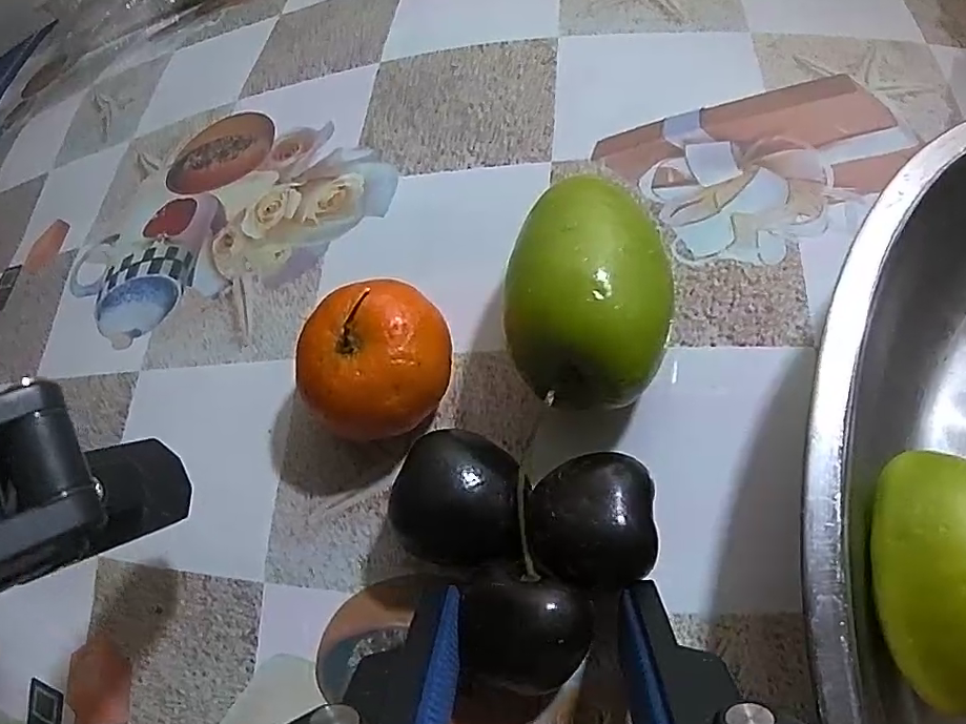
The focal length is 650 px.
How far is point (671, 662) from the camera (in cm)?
9.3
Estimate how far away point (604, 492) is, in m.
0.119
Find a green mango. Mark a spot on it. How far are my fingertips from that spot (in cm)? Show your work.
Where the fingertips would meet: pixel (536, 612), depth ≈ 12.9 cm
Green mango: pixel (589, 291), depth ≈ 12.0 cm
Forward = object depth - fingertip depth = 12.0 - 12.9 = -0.9 cm
Right of the fingertips ≈ 1.0 cm
Down from the fingertips ≈ -6.4 cm
Total distance = √(forward² + right² + down²) = √((-0.9)² + 1.0² + (-6.4)²) = 6.5 cm
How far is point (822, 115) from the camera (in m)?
0.164
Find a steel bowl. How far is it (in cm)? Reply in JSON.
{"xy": [834, 365], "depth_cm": 10.7}
